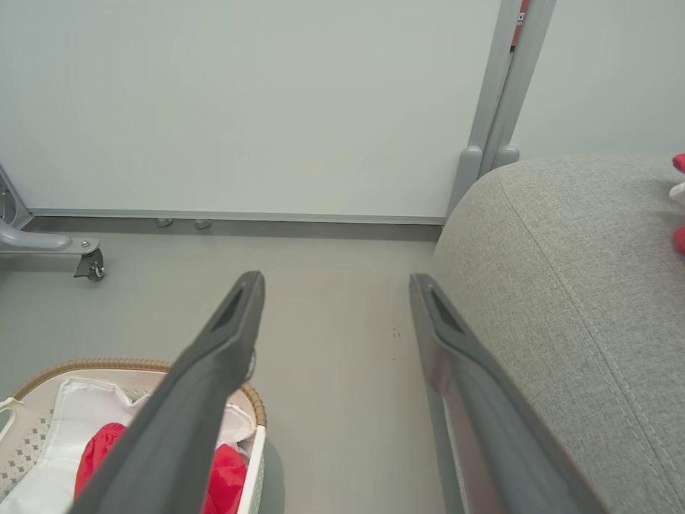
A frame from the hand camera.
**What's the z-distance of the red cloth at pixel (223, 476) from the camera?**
roughly 35.8 centimetres

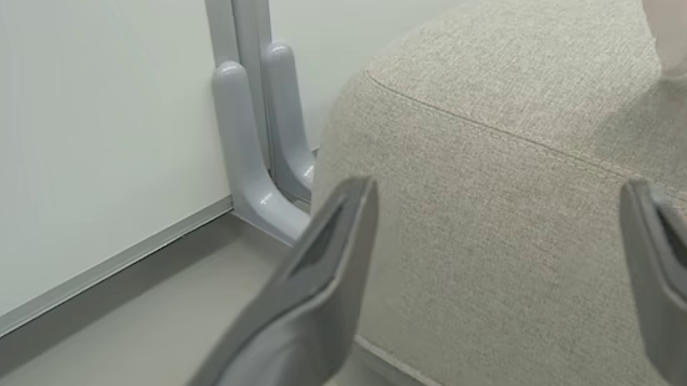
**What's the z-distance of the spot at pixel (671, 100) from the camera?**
roughly 33.8 centimetres

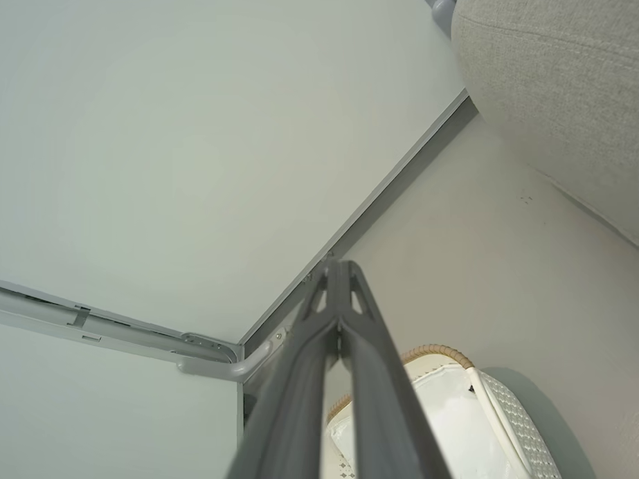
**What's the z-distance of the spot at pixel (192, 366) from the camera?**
roughly 83.7 centimetres

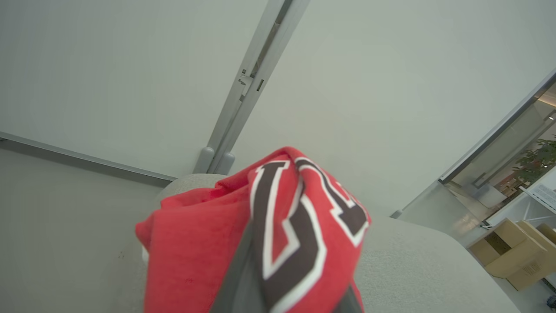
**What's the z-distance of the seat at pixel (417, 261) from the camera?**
roughly 53.5 centimetres

